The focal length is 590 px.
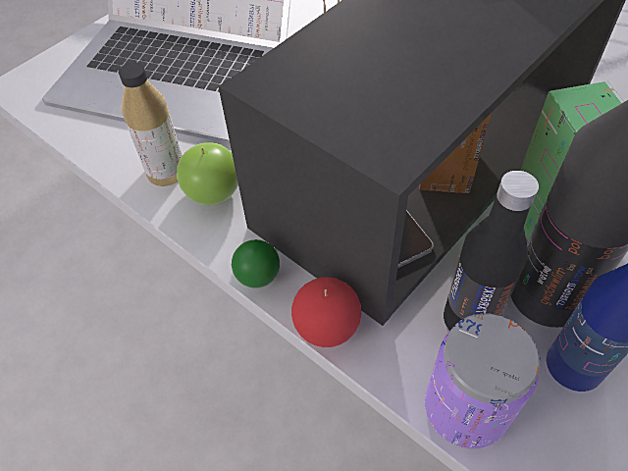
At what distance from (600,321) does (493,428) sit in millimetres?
135

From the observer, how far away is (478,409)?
0.505 metres

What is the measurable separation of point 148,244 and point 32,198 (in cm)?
39.7

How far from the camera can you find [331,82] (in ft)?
1.892

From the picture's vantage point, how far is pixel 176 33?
0.996m

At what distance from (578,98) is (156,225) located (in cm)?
51.9

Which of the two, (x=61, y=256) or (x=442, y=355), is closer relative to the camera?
(x=442, y=355)

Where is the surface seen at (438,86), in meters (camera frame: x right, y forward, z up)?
(0.119, 0.568, 0.142)

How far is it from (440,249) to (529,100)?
308 millimetres

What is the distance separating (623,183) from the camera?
1.569ft

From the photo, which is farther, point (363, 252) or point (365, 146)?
point (363, 252)

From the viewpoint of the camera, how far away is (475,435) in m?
0.553

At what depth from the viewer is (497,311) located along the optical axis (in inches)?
24.01

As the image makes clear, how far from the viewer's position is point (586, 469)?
576mm

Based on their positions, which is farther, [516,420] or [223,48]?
[223,48]

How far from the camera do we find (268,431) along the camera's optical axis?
4.165ft

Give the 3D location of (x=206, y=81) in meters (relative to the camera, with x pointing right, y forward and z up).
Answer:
(-0.166, 0.918, 0.238)
